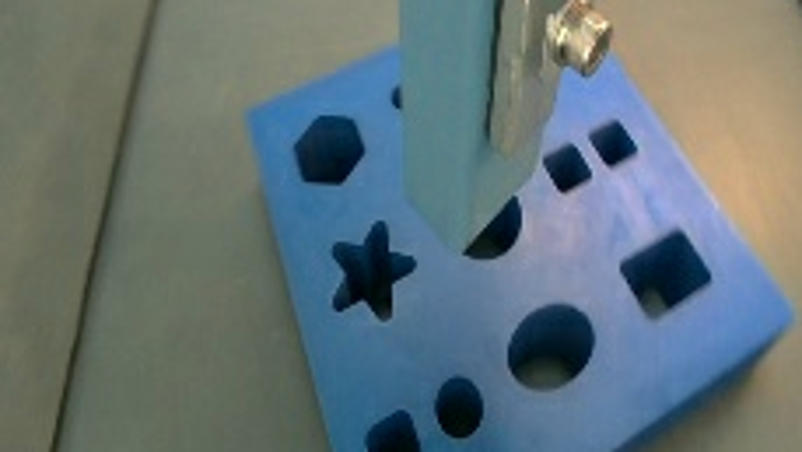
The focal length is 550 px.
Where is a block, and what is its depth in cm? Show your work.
Pixel: (471, 397)
Endpoints: (311, 374), (661, 128)
Size in pixels = sqrt((661 - 311)^2 + (374 - 128)^2) = 428 px
Physical size: about 22.6 cm
Distance from the camera = focal length * physical size / size in pixels = 550 * 22.6 / 428 = 29.0 cm
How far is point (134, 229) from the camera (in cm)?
36.5
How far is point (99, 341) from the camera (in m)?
0.329
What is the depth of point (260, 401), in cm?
31.1
